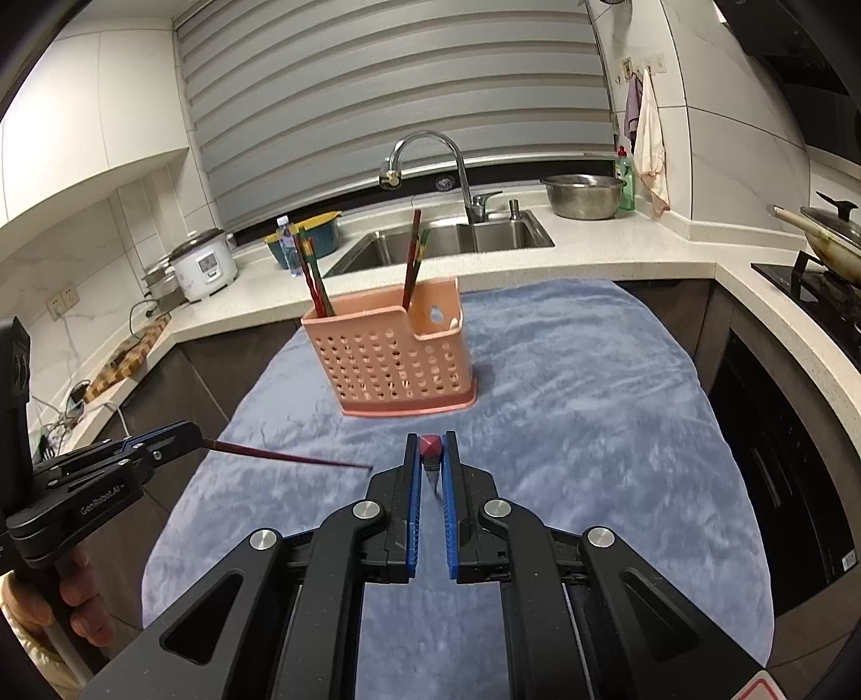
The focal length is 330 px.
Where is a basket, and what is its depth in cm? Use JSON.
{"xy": [390, 363], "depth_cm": 37.7}
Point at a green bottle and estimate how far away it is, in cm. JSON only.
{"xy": [623, 168], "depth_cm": 82.2}
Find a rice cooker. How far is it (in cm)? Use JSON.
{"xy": [204, 266], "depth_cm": 95.3}
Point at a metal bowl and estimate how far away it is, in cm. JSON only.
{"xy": [590, 197], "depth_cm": 77.2}
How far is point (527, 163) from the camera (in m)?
1.019
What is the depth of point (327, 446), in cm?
39.7
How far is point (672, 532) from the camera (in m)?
0.208
